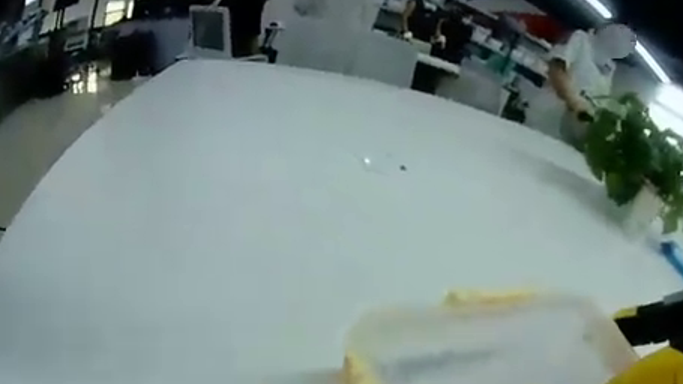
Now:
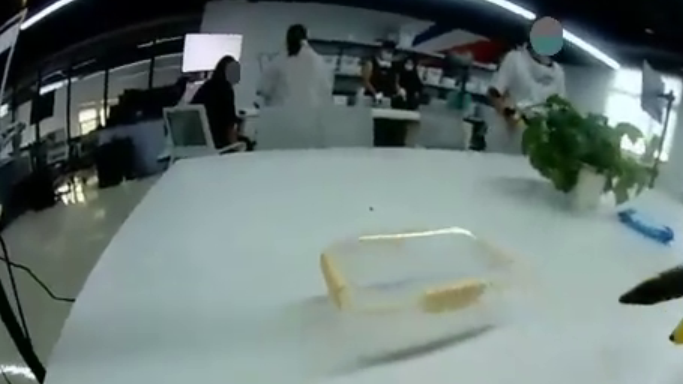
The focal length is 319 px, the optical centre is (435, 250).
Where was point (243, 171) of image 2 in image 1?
[257, 87]
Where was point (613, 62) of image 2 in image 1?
[664, 75]
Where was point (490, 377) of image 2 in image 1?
out of view
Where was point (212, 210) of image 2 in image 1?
[194, 129]
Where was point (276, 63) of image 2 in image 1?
out of view
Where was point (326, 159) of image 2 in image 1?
[354, 90]
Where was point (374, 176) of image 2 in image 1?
[408, 124]
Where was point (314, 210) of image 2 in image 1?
[326, 154]
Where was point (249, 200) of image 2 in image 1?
[246, 122]
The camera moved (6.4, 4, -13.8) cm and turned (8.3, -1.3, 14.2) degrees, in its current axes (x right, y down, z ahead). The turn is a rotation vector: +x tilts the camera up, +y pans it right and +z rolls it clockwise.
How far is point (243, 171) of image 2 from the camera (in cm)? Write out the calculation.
Match in image 1: (257, 87)
Lens distortion: too large to triangulate
Estimated depth ≈ 70.2 cm
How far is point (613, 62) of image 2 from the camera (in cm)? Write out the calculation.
Match in image 1: (664, 75)
Lens distortion: too large to triangulate
Estimated depth ≈ 405.3 cm
